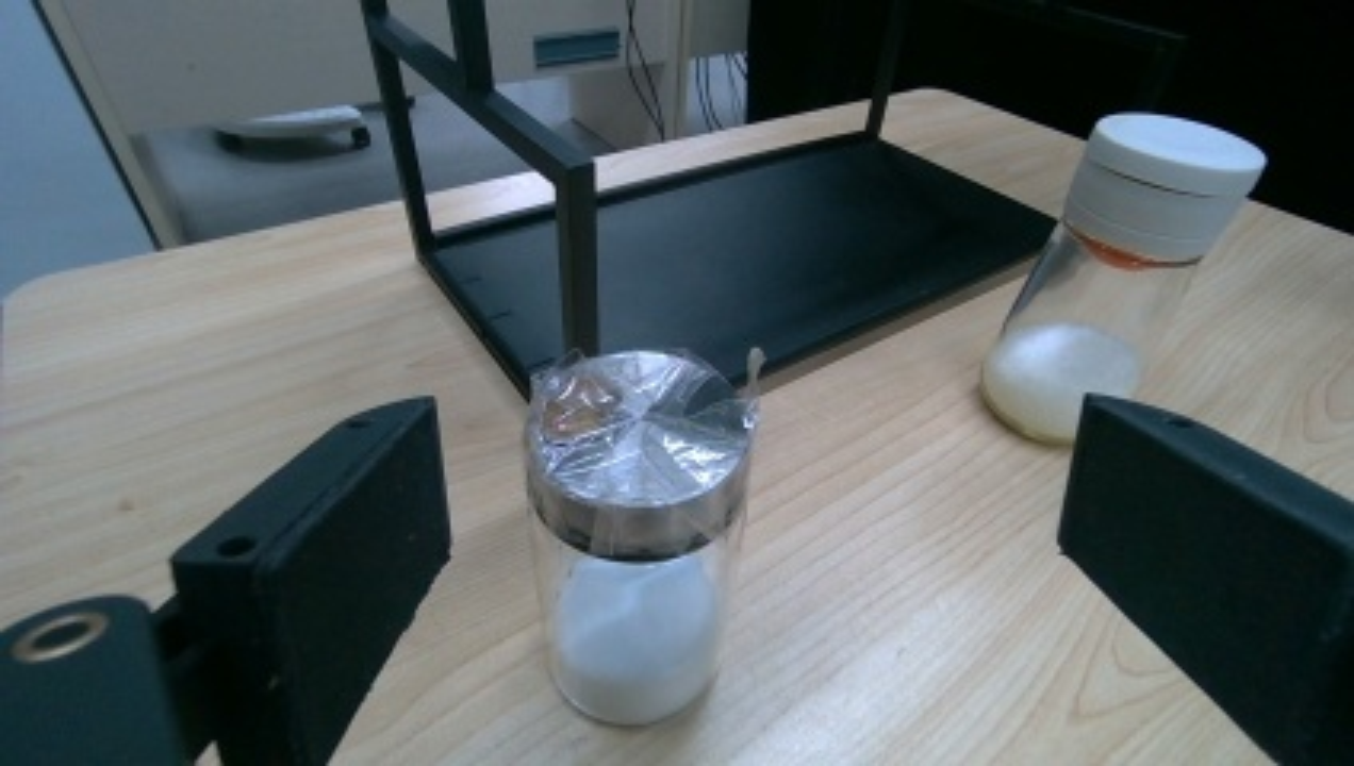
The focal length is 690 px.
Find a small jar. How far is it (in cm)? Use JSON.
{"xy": [1167, 170], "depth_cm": 24.4}
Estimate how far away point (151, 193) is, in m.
1.289
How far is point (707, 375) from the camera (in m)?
0.178
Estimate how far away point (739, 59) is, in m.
1.998
